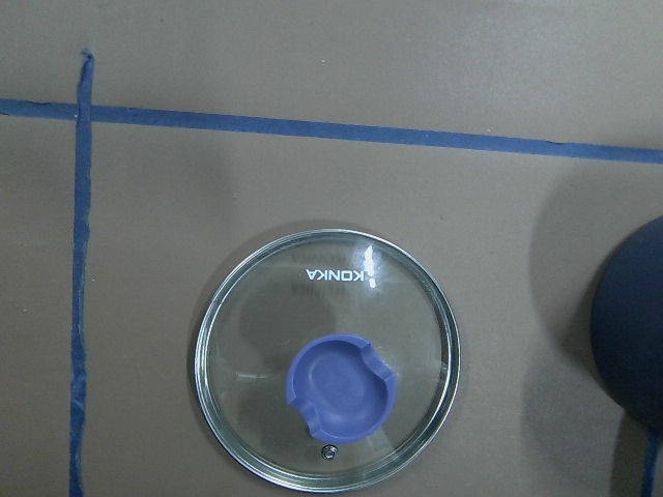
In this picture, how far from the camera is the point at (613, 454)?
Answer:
34.8cm
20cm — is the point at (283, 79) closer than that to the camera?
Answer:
no
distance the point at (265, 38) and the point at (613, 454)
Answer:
37.6cm
